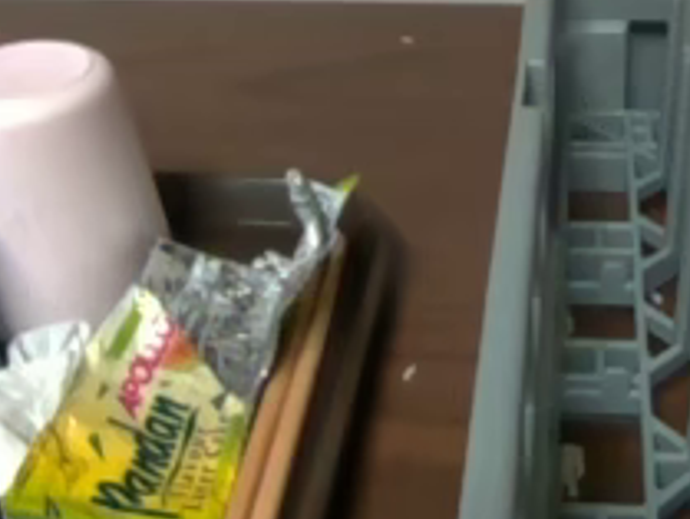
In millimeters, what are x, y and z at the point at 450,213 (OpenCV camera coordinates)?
(44, -19, 435)

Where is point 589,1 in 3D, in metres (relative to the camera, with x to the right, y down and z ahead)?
(0.102, -0.107, 0.430)

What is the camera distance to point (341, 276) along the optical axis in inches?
15.67

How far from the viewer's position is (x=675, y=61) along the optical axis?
41.4cm

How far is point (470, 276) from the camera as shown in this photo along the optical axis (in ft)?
1.317

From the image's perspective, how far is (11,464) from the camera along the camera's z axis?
32.1 cm

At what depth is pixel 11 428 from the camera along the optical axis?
1.072ft

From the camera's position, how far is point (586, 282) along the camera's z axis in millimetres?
373

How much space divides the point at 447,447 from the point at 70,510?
10.6 centimetres

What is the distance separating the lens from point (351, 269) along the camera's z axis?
403 millimetres

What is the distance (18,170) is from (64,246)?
0.096 feet

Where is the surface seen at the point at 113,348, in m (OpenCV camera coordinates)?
(-0.065, 0.025, 0.336)

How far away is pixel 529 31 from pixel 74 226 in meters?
0.159

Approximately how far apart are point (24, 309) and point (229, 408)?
8.0cm

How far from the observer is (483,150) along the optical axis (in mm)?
473

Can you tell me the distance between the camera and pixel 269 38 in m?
0.583
